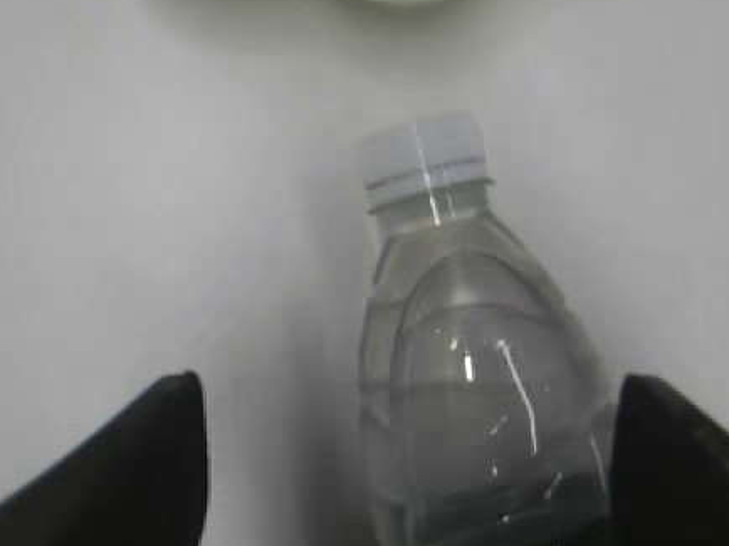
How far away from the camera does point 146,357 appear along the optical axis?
22.3 centimetres

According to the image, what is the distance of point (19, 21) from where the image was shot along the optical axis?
0.748 feet

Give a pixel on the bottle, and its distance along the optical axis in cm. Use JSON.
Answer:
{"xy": [474, 380], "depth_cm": 18.0}

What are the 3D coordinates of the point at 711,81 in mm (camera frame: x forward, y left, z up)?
(235, -100, 55)

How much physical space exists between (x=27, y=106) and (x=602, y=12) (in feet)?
0.537

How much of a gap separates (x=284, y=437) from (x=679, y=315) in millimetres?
113

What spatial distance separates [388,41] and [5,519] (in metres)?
0.178

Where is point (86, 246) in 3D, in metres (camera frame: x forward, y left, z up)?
(0.224, 0.074, 0.007)

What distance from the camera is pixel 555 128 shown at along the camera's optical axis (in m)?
0.232

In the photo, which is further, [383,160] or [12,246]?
[12,246]

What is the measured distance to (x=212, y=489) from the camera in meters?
0.221

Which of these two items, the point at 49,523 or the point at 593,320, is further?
the point at 593,320

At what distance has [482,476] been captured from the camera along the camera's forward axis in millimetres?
179

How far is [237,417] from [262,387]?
0.39 inches

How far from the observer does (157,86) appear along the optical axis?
0.228 meters

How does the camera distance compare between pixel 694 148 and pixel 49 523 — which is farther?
pixel 694 148

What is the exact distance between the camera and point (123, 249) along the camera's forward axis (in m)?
0.225

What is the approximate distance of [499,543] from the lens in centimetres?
17.7
